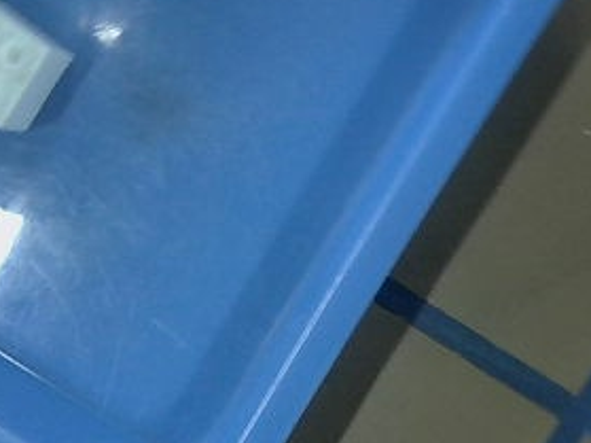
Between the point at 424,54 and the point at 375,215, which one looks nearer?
the point at 375,215

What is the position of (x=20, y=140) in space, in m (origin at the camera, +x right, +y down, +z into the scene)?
(-0.096, -0.028, 0.362)

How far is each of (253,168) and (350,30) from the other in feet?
0.188

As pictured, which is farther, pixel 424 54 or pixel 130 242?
pixel 130 242

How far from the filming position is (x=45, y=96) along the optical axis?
13.97 inches

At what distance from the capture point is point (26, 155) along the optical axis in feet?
1.186

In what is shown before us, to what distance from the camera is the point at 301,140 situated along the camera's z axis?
0.340m

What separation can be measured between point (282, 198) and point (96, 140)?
0.069m

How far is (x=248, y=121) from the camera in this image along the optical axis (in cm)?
34.4

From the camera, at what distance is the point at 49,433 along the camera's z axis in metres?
0.346

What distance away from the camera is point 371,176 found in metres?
0.332

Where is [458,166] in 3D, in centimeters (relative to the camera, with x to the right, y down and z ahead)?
(5.5, -1.9, 33.1)

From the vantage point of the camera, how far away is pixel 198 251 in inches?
13.78

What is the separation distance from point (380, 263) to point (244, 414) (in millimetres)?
71

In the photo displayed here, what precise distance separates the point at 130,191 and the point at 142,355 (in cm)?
5.8

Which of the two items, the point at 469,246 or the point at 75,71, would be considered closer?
the point at 469,246

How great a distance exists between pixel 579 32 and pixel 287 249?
0.401ft

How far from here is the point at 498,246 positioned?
329 millimetres

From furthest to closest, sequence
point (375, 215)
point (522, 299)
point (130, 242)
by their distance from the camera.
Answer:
point (130, 242), point (522, 299), point (375, 215)

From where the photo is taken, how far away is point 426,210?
301 millimetres

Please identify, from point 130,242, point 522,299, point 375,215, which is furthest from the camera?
point 130,242

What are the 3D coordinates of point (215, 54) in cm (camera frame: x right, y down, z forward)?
(-2.7, -5.7, 34.5)

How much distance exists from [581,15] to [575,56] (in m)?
0.013
